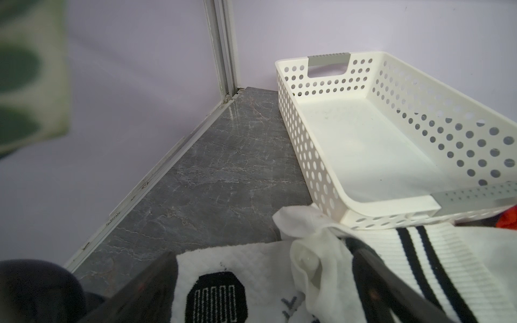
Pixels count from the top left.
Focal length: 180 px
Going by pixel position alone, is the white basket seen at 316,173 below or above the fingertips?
The white basket seen at 316,173 appears above the fingertips in the picture.
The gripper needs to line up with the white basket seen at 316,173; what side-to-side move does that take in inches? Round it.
For the white basket seen at 316,173: 2 inches to the right.
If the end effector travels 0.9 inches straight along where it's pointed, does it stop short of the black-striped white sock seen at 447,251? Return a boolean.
True
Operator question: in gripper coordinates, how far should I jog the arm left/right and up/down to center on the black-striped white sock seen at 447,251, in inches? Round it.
The sideways and vertical offset from the gripper's axis to the black-striped white sock seen at 447,251 is 6 inches to the right and 2 inches down.
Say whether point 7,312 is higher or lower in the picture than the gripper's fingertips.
In the picture, point 7,312 appears lower than the gripper's fingertips.
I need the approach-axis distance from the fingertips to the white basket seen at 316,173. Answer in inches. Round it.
4 inches or so.
